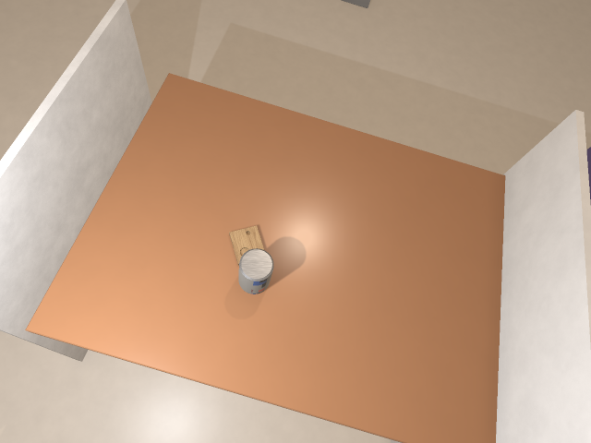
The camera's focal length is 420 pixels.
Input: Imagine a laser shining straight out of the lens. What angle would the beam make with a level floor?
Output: 63 deg
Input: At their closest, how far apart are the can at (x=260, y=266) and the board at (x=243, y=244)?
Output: 0.7 centimetres
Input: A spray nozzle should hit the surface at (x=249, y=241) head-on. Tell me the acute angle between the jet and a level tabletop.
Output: 90 deg
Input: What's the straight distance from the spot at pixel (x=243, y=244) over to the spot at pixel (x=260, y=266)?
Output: 13.9 centimetres
